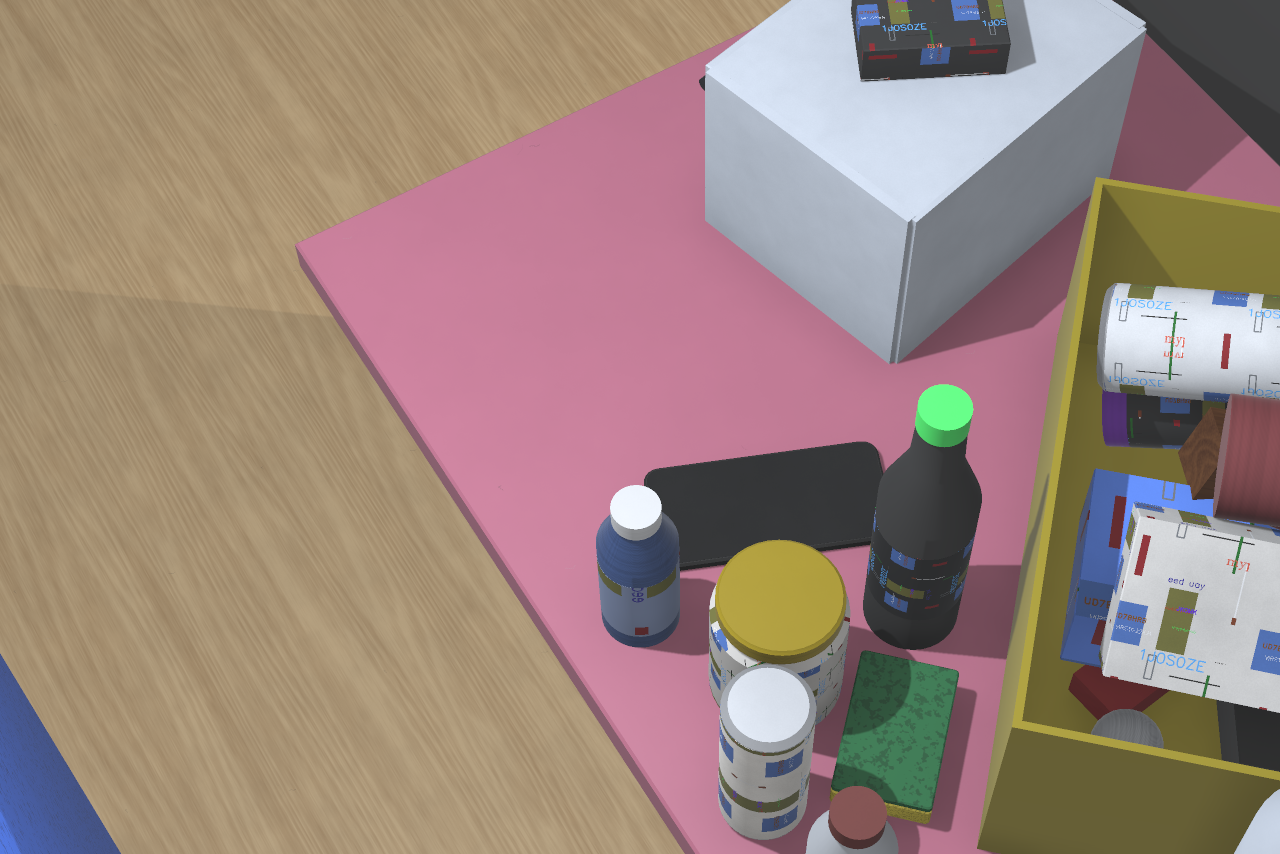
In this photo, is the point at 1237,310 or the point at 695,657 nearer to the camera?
the point at 1237,310

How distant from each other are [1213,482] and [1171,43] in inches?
22.64

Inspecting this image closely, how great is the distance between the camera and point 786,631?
1.23 metres

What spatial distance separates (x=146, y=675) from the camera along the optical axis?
2.19 m

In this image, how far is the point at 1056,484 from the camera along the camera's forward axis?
1210mm

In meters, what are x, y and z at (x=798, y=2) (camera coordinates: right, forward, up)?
(0.107, 1.447, 0.286)

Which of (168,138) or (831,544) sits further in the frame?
(168,138)

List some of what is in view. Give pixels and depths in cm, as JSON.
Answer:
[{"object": "bottle", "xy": [924, 527], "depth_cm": 122.4}, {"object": "phone", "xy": [771, 501], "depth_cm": 139.6}]

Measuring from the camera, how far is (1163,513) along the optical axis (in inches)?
47.12

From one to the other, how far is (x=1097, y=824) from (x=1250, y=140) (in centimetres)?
58.9

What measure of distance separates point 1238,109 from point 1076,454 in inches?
16.43

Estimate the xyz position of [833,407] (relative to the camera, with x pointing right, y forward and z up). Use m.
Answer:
(0.130, 1.444, 0.013)

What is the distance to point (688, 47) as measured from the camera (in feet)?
8.67

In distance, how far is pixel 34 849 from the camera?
1004mm

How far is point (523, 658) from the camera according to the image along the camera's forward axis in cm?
219.6

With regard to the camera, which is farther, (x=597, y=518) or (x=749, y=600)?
(x=597, y=518)

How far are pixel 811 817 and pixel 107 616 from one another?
115.3cm

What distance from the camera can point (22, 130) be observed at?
2.60 meters
